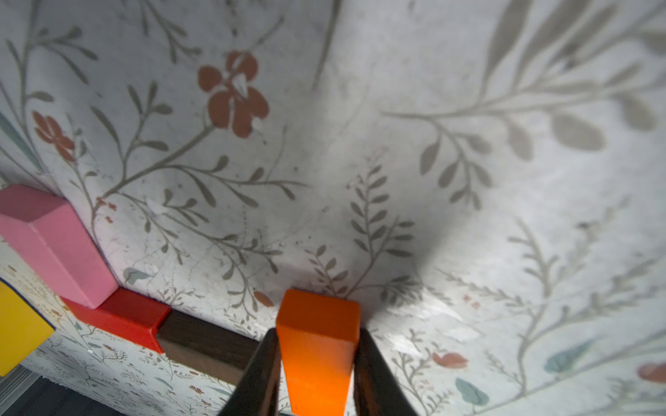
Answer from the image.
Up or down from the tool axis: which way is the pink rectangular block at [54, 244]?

Up

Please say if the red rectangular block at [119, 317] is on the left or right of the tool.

Left

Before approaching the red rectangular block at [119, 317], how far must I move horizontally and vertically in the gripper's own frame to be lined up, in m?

Left by 0.113 meters; down by 0.022 meters

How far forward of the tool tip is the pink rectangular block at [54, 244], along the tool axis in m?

0.020 meters

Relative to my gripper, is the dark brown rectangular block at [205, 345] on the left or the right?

Left

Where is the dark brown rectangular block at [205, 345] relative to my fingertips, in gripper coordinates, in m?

Left by 0.064 meters; down by 0.033 meters; forward by 0.018 meters

